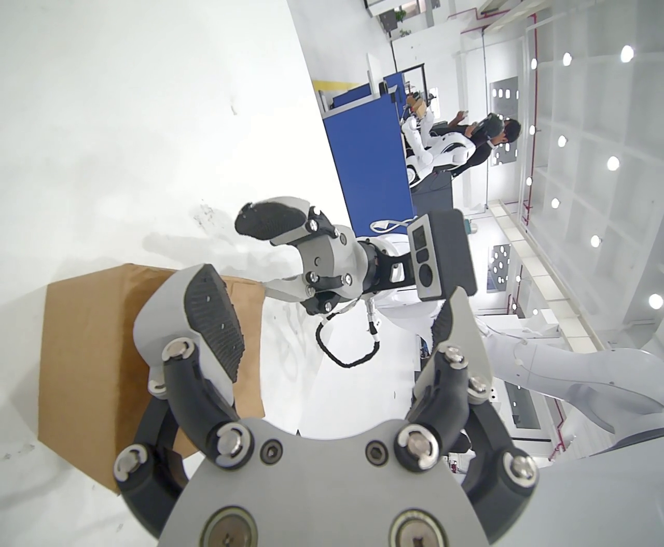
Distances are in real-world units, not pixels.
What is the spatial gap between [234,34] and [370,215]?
2.876ft

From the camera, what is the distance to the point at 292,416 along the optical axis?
0.317m

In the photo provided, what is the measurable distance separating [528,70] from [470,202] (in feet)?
10.104

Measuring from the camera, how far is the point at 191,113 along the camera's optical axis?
214 mm

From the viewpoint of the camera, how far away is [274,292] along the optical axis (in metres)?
0.180

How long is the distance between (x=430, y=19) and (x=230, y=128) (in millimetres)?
7731

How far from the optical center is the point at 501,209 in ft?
20.965

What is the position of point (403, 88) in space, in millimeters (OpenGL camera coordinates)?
(757, 1812, -2267)

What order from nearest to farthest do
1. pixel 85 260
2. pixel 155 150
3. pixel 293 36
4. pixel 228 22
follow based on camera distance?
pixel 85 260
pixel 155 150
pixel 228 22
pixel 293 36

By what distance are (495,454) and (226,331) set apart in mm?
99

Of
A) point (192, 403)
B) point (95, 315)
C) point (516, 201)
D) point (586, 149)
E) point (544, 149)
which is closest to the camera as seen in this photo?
point (192, 403)

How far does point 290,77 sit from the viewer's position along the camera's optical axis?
390mm

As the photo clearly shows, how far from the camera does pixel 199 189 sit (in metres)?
0.218

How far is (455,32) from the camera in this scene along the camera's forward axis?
5.024 metres

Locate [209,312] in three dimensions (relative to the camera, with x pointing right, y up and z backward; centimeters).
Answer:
(-4.4, -1.2, -9.6)

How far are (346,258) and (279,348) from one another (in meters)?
0.150

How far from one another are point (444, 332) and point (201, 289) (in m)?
0.097

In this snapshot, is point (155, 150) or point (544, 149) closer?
point (155, 150)

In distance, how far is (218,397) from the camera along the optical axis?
0.072 metres

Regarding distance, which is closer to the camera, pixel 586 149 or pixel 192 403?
pixel 192 403

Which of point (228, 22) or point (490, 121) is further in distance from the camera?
point (490, 121)

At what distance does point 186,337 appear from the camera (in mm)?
79

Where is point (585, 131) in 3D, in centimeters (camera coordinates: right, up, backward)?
(511.5, 289.6, -432.2)
